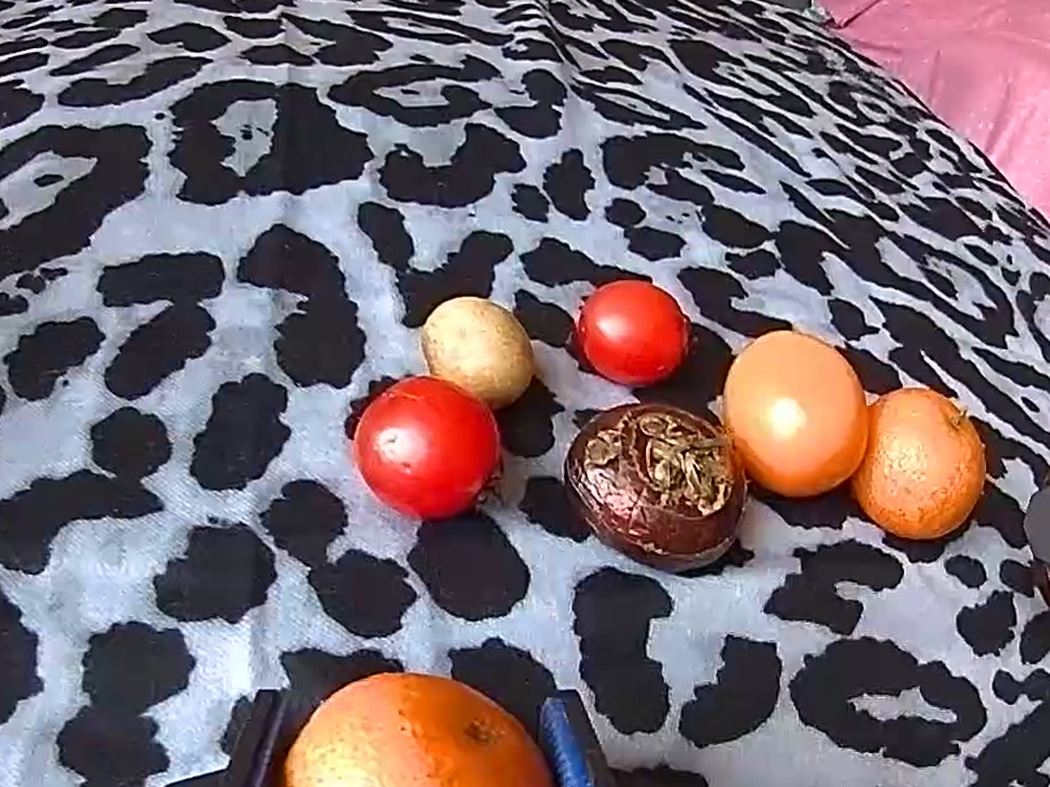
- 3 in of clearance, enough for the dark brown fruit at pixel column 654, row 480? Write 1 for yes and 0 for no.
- 1
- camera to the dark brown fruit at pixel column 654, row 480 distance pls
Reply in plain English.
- I'd say 6.4 in.
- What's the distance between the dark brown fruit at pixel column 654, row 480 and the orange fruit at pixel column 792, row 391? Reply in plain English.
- approx 1.8 in
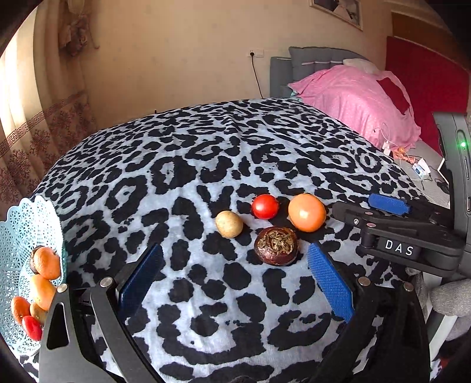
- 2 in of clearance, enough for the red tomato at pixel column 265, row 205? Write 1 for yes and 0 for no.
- 1
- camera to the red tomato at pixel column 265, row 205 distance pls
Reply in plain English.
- I'd say 7.3 in.
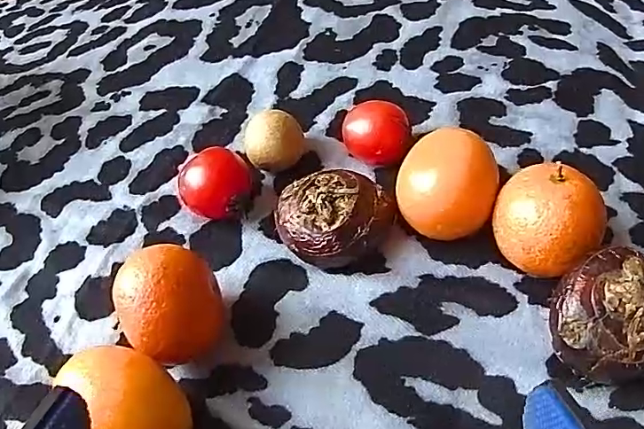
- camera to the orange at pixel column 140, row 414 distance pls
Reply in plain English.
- I'd say 5.5 in.
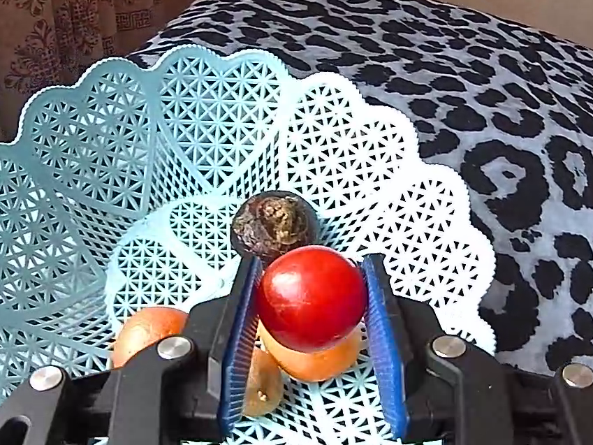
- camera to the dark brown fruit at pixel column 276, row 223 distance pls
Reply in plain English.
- I'd say 7.5 in.
